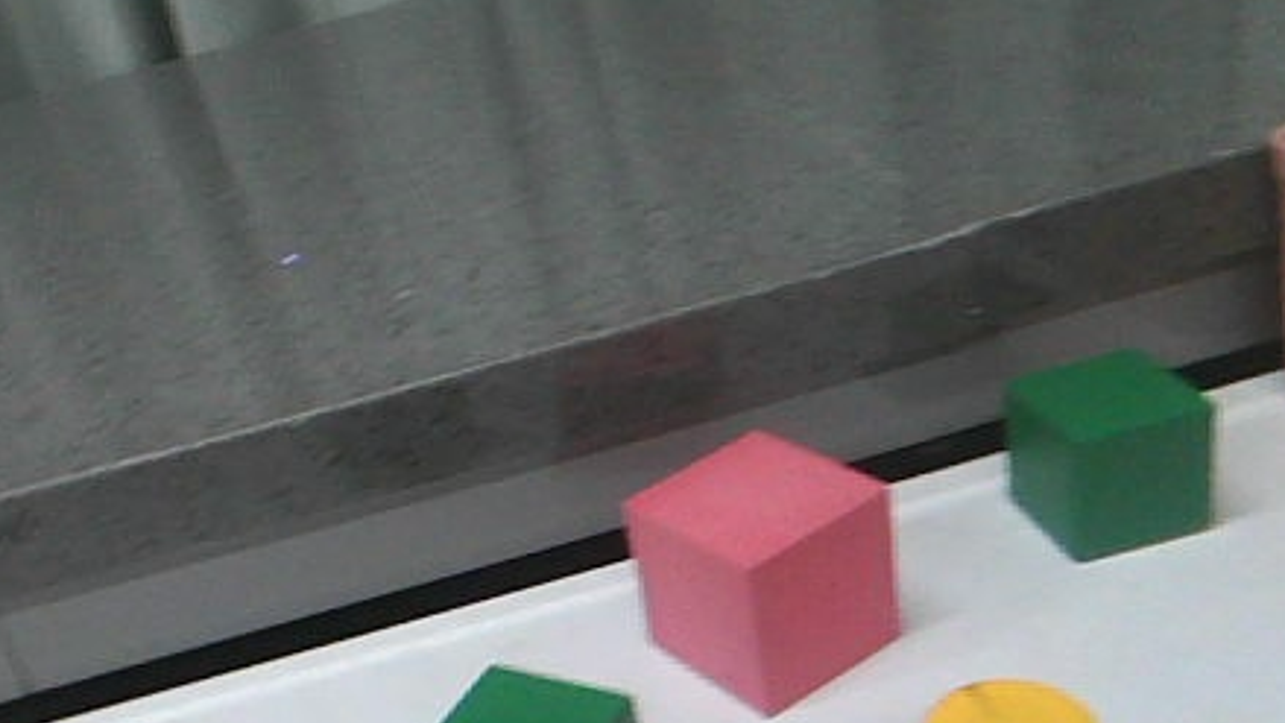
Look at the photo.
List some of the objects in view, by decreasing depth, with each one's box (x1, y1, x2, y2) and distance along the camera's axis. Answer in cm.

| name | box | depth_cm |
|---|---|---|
| green cube | [1007, 351, 1212, 562] | 46.5 |
| pink box | [623, 433, 899, 714] | 42.7 |

